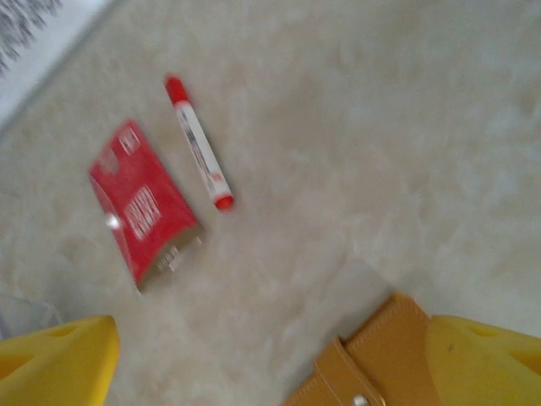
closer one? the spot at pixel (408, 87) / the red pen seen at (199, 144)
The spot at pixel (408, 87)
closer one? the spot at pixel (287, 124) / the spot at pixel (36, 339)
The spot at pixel (36, 339)
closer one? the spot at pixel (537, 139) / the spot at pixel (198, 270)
The spot at pixel (537, 139)
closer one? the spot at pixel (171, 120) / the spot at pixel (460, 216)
The spot at pixel (460, 216)
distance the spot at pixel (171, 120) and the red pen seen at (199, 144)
65 millimeters
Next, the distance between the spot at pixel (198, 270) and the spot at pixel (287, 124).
132 millimeters
